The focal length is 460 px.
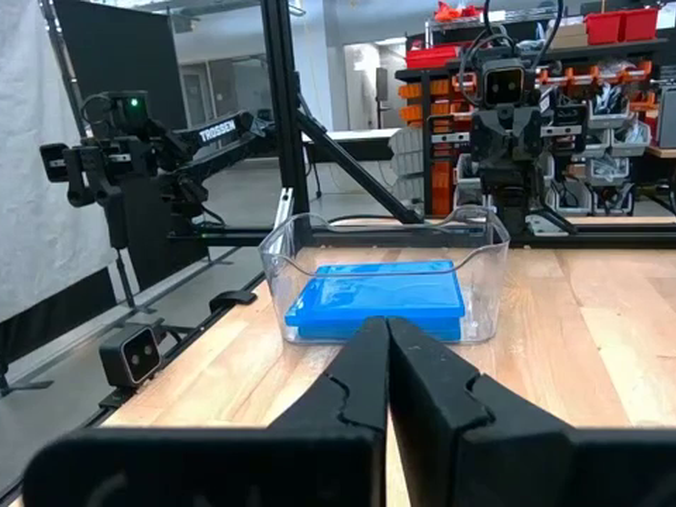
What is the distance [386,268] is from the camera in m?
0.54

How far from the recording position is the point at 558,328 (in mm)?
466

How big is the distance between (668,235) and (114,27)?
309.7 centimetres

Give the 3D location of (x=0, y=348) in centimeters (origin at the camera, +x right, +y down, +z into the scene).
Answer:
(-154.9, 43.6, 208.9)

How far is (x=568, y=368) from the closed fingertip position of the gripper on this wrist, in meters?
0.36

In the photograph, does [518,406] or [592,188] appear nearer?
[518,406]

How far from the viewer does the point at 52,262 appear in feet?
7.69

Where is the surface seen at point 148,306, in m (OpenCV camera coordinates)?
(-1.157, 0.322, 2.795)

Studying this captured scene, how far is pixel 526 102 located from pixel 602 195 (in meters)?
1.83

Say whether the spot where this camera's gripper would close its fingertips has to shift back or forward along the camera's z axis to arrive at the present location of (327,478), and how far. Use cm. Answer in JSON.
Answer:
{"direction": "back", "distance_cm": 7.3}

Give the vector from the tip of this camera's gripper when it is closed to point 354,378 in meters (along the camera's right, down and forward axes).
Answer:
(-0.009, 0.001, -0.036)

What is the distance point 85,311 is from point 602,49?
2.84 m

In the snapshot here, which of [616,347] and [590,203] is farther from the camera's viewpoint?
[590,203]

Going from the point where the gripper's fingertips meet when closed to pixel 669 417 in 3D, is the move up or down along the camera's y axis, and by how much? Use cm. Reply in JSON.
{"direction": "down", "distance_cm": 10.3}

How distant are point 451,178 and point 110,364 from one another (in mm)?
2338

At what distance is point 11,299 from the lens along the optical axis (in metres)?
2.15

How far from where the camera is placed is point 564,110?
53.8 cm

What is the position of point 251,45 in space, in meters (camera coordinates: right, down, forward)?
(-0.788, -1.892, 4.150)

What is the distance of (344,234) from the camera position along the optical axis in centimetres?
80.6

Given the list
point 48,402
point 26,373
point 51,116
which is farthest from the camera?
point 51,116

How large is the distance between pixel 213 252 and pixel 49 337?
1426mm

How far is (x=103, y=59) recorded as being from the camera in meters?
2.67

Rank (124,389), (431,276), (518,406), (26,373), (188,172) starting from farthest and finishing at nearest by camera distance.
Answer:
(26,373)
(188,172)
(431,276)
(124,389)
(518,406)

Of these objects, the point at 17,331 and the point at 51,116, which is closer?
the point at 17,331

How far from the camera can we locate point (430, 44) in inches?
109.76

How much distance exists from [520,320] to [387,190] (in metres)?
0.34

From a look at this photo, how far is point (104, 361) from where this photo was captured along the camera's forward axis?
418 millimetres
